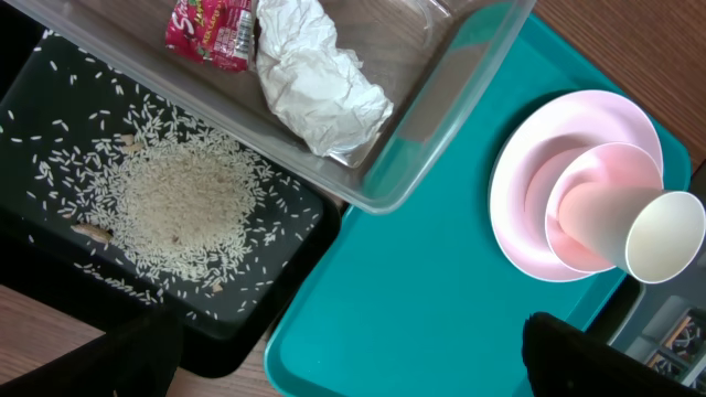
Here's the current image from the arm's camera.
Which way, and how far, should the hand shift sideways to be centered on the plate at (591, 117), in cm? Right by 22.0 cm.
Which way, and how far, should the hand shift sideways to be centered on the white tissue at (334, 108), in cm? Left by 1.4 cm.
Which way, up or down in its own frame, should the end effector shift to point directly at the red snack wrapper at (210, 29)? Up.
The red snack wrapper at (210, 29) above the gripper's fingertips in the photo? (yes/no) Yes.
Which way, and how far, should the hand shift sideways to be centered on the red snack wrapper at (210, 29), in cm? Left by 10.4 cm.
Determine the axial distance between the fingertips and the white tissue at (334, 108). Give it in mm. 190 mm.
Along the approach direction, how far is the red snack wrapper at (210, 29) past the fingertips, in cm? 21.4 cm.
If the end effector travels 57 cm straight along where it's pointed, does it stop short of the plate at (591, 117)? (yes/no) No.
